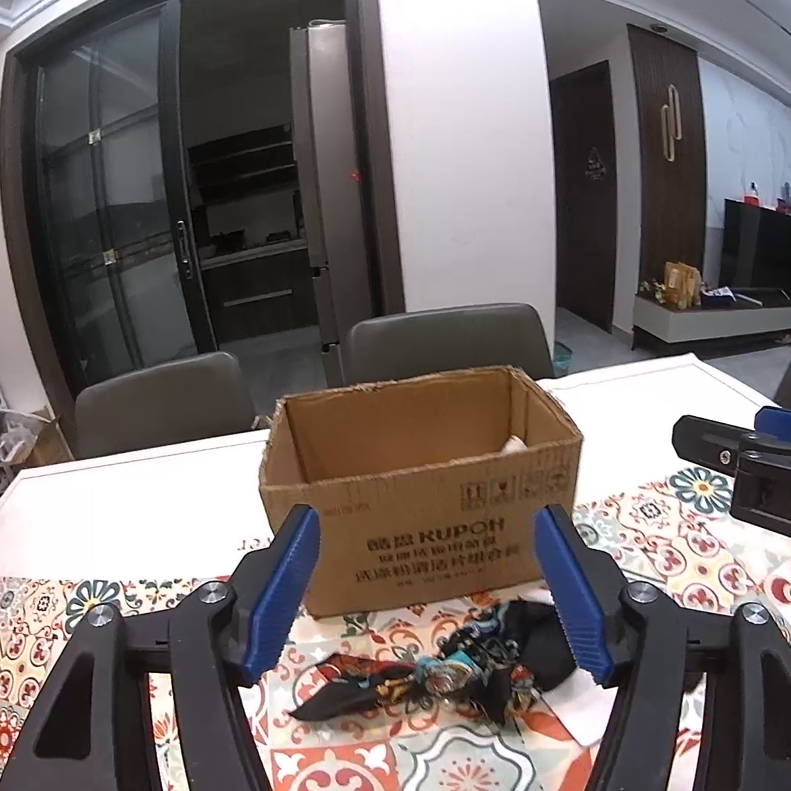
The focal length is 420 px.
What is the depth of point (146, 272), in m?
1.23
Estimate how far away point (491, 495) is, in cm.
28.3
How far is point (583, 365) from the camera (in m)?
2.43
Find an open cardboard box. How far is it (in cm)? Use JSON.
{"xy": [425, 487], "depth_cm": 26.9}
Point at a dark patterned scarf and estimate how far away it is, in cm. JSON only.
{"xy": [432, 676], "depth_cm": 22.2}
